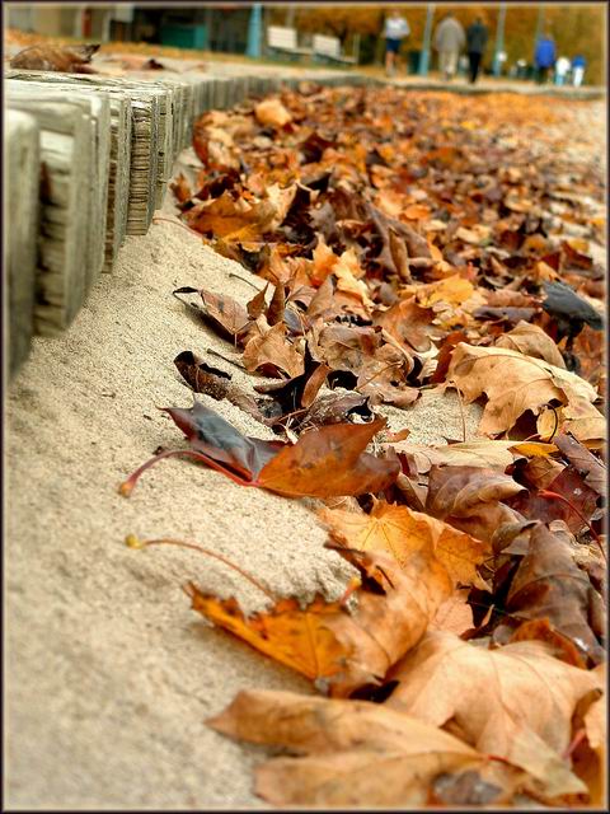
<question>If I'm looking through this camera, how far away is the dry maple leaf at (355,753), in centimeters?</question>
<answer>77.4</answer>
